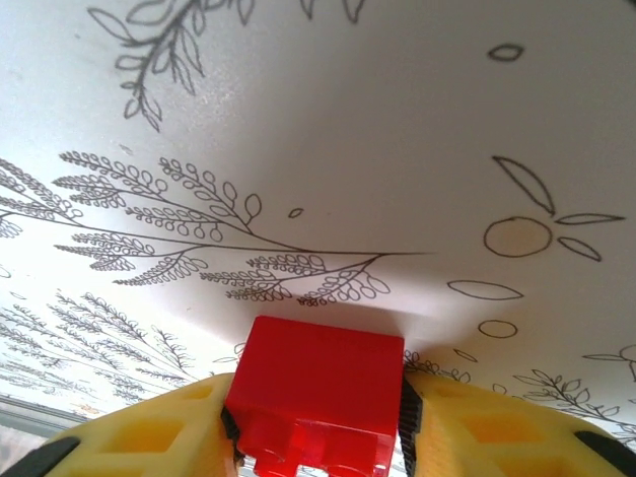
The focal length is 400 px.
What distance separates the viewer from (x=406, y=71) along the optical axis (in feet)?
0.137

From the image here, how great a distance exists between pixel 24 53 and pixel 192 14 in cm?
2.6

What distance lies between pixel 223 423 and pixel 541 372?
6.2cm

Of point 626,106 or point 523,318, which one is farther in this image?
point 523,318

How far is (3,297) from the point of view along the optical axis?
11.3 cm

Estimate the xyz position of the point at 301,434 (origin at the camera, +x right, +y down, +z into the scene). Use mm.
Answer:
(-3, 38, 77)

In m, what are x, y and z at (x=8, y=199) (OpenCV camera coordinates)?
(-0.060, -0.008, 0.076)

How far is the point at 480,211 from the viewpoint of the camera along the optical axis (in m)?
0.052

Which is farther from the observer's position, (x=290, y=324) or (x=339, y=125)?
(x=290, y=324)

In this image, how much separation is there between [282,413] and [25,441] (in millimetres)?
331

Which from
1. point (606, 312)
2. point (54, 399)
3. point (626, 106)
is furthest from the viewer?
point (54, 399)

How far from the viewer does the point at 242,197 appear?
61 millimetres

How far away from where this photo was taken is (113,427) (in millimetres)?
66

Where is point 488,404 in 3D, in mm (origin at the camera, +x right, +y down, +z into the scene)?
(31, 31, 72)

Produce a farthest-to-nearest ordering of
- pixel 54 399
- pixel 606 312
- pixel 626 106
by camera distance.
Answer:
pixel 54 399, pixel 606 312, pixel 626 106

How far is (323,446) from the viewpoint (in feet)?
0.250

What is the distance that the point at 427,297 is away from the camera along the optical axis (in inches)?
2.67

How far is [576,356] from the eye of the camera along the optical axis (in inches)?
2.76

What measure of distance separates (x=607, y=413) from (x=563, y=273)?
0.047 m

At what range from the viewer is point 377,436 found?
7.1 centimetres

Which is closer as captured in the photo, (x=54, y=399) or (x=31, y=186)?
(x=31, y=186)

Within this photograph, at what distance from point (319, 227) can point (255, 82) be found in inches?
0.94
